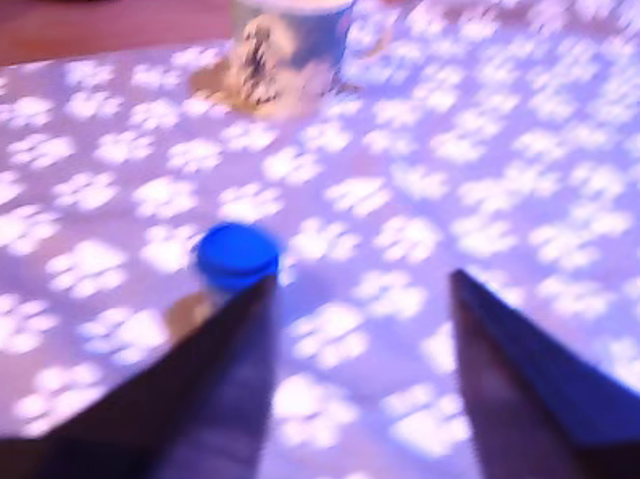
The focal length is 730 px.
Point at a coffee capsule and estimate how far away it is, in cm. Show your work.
Position in the image: (239, 254)
Edges: (200, 272), (272, 237)
Size in pixels = sqrt((272 - 200)^2 + (272 - 237)^2) = 80 px
Physical size ≈ 3.3 cm
Depth = focal length * physical size / size in pixels = 730 * 3.3 / 80 = 30.1 cm
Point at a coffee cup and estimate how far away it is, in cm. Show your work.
Position in the image: (290, 31)
Edges: (234, 27), (342, 53)
Size in pixels = sqrt((342 - 234)^2 + (53 - 27)^2) = 111 px
Physical size ≈ 7.0 cm
Depth = focal length * physical size / size in pixels = 730 * 7.0 / 111 = 46.0 cm
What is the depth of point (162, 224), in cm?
36.4
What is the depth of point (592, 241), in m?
0.391
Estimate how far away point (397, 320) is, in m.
0.325
